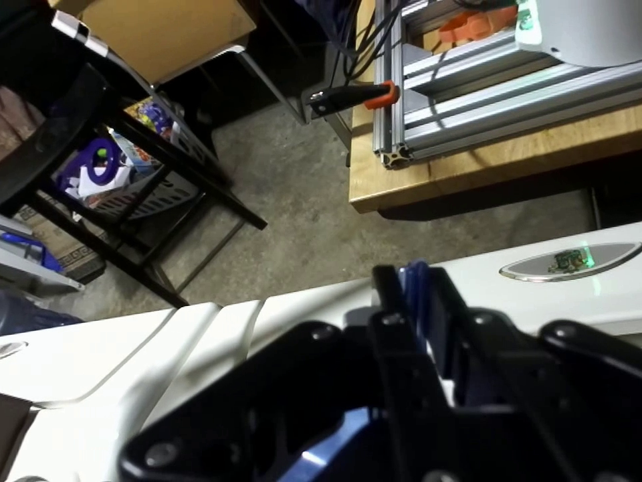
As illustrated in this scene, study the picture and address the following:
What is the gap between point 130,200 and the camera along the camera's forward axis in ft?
7.514

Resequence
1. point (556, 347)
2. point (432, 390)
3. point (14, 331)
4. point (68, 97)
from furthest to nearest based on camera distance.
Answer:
point (14, 331), point (68, 97), point (556, 347), point (432, 390)

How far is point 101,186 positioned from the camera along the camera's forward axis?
225.4cm

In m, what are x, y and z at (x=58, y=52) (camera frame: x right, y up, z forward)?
(-1.259, 0.904, 2.370)

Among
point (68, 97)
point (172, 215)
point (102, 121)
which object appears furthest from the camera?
point (172, 215)

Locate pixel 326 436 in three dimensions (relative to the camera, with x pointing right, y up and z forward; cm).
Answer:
(0.1, -4.8, 12.1)

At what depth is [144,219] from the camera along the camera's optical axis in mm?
2486

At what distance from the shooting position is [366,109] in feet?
2.102

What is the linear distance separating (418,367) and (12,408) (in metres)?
0.529

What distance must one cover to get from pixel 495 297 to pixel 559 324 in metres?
0.249

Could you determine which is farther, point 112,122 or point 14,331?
point 14,331

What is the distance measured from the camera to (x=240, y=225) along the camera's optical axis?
206.7 cm

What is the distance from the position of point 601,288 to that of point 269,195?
5.862 ft

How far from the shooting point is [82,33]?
1712 millimetres

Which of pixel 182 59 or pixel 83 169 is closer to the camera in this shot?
pixel 182 59

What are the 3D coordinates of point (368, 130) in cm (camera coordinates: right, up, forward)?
(6.0, 14.1, 62.9)

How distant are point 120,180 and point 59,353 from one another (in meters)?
1.747

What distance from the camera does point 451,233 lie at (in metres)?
1.446

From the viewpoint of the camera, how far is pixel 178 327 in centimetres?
54.2

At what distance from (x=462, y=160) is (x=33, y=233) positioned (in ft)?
9.143

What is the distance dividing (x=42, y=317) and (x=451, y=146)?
2051 mm

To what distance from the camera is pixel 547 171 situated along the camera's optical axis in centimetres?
52.9

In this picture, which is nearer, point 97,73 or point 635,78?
point 635,78
